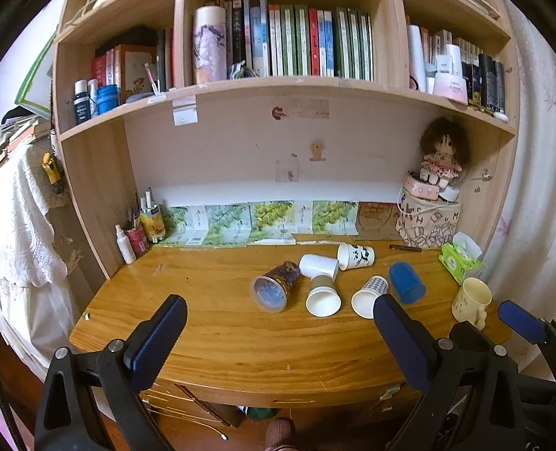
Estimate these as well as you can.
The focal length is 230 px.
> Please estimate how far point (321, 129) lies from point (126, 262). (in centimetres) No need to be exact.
75 centimetres
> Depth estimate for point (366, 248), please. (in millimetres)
571 millimetres
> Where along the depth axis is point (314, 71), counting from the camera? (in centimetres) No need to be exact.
41 centimetres
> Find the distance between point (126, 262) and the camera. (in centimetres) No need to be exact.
62 centimetres
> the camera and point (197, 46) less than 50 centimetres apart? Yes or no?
Yes
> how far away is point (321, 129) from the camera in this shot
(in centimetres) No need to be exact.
62 centimetres
